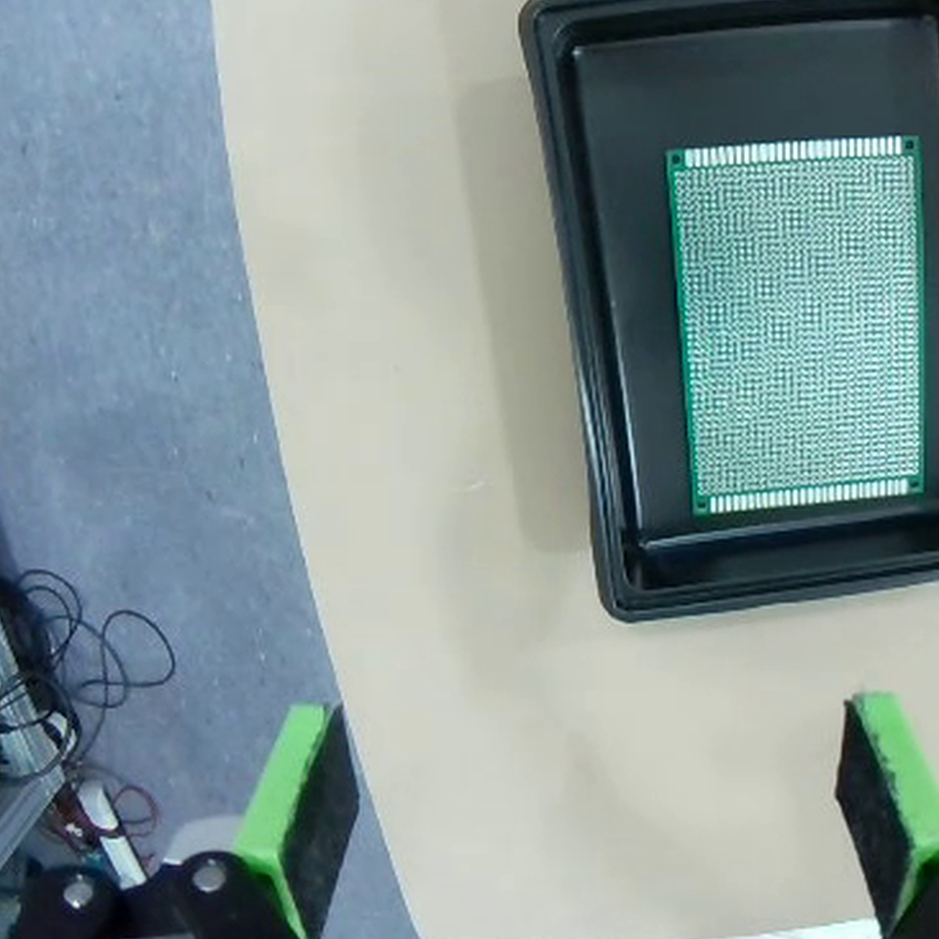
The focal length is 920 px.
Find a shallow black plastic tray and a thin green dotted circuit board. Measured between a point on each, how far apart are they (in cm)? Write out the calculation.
Shallow black plastic tray: at (819, 50), depth ~ 25.8 cm
Thin green dotted circuit board: at (796, 232), depth ~ 27.8 cm
Offset across the image ~ 5.4 cm
Depth offset = 27.8 - 25.8 = 2.0 cm
Total distance = sqrt(offset across the image**2 + depth offset**2) = sqrt(5.4**2 + 2.0**2) = 5.8 cm
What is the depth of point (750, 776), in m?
0.347
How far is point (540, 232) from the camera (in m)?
0.283
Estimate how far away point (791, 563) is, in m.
0.293
